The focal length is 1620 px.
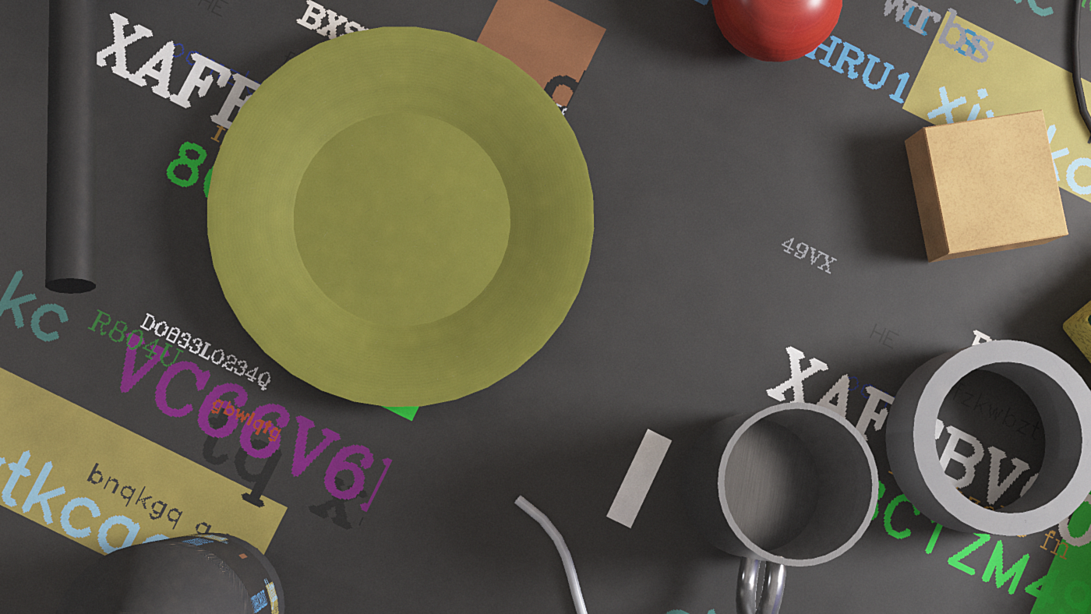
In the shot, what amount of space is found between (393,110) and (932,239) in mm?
292

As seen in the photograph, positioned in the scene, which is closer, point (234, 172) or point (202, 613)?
point (202, 613)

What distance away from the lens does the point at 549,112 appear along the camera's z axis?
0.844 m

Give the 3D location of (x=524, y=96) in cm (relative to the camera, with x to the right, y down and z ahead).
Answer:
(-1.1, -11.0, 84.5)

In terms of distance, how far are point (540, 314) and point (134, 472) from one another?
0.727 feet

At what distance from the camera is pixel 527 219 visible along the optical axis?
84.6 centimetres

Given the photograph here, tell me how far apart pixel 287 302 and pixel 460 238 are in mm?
95

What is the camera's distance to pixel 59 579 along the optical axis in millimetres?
813

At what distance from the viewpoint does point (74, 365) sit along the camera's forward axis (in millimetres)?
826

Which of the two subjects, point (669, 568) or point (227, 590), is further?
point (669, 568)

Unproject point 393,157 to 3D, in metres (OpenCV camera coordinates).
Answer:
(-0.079, -0.079, 0.848)

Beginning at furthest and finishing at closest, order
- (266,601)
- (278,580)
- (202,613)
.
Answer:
(278,580) → (266,601) → (202,613)

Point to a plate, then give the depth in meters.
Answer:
(400, 217), 0.844 meters

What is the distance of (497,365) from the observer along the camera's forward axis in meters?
0.827

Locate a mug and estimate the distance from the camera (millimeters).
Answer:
(780, 492), 844 millimeters

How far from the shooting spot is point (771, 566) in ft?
2.481

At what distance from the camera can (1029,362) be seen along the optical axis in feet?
2.682

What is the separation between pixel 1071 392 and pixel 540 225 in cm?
28.3

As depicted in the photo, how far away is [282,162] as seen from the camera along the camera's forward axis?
0.838 m
